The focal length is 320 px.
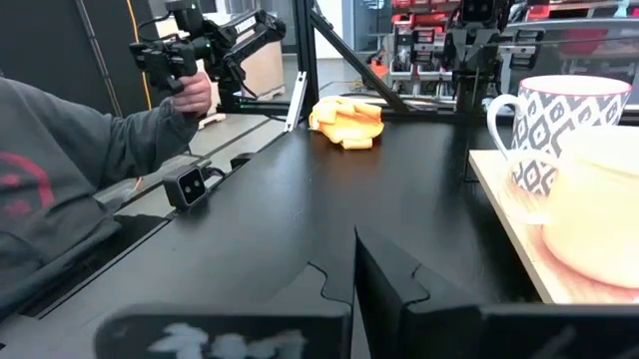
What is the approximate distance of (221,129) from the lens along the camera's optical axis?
315.5cm

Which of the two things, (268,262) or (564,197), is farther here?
(268,262)

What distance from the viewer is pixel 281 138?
0.642 metres

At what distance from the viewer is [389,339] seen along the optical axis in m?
0.068

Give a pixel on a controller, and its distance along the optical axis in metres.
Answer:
(161,60), 0.600 metres

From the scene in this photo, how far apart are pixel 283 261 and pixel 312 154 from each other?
10.62 inches

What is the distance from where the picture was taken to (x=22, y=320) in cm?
27.3

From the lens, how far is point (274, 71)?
3562 millimetres

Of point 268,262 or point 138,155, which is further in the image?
point 138,155

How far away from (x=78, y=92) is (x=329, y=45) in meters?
1.799

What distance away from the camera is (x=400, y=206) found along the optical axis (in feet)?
1.318

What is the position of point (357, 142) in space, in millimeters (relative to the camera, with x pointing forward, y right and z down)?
(559, 63, -67)

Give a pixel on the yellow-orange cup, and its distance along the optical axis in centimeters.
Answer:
(599, 208), 19.7 centimeters

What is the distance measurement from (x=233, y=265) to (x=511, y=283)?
26.0 cm

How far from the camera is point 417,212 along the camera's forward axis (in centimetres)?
38.8

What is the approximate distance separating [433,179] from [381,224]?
0.432 feet

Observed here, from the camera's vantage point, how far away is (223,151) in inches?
104.66

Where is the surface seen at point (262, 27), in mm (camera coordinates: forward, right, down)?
(880, -162, -419)

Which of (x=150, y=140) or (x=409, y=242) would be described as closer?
(x=409, y=242)
